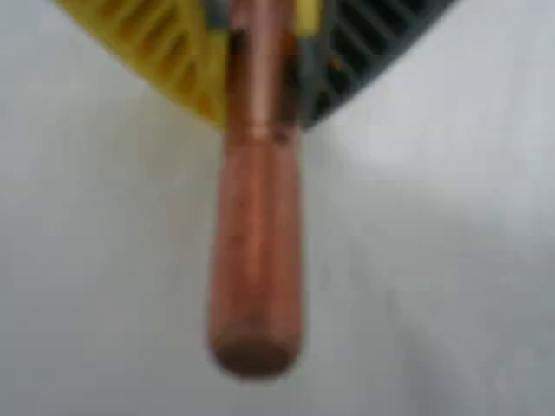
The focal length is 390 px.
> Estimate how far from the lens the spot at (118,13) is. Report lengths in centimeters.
7.3 centimeters
